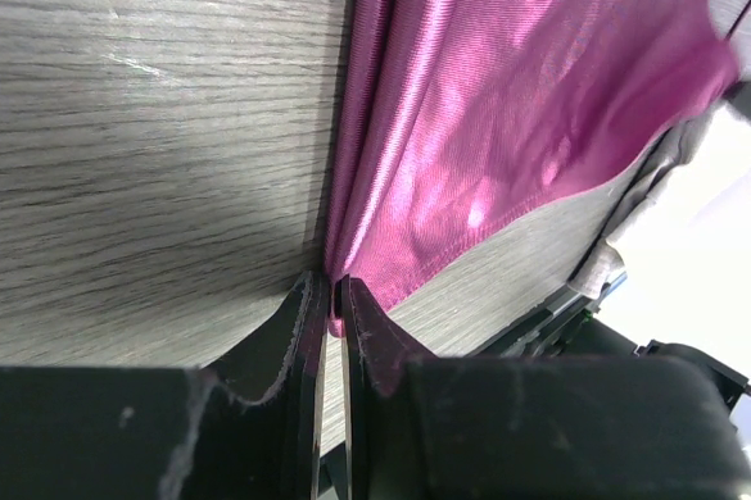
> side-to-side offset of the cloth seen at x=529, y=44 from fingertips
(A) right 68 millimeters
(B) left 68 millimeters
(A) right 68 millimeters
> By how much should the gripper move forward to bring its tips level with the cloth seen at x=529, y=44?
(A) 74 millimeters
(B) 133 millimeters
(A) 74 millimeters
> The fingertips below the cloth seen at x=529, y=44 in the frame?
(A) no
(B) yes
(B) yes
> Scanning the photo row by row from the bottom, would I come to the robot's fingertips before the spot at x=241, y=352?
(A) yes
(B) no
(B) no
